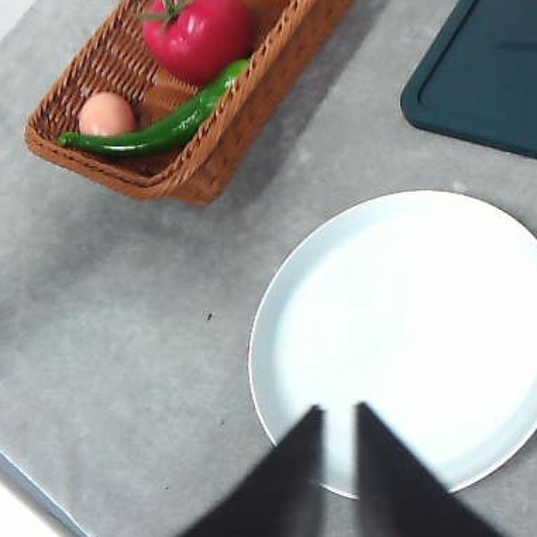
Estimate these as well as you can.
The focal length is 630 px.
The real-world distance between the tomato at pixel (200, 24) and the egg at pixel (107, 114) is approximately 0.117 meters.
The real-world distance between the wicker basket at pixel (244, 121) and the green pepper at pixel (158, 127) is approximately 0.075 meters.
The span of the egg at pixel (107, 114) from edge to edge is 0.045 meters.
